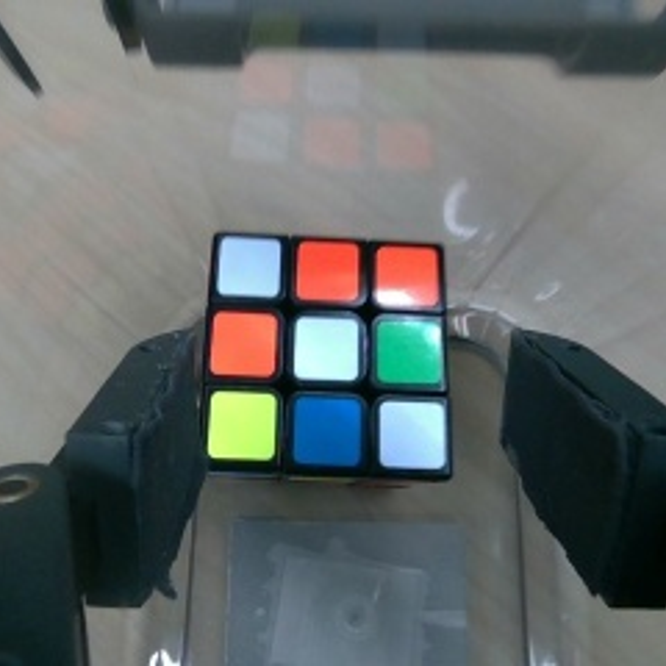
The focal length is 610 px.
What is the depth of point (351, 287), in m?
0.139
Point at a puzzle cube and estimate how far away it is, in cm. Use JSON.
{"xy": [331, 359], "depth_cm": 13.5}
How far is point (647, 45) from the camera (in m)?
0.100
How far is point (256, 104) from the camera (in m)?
0.225
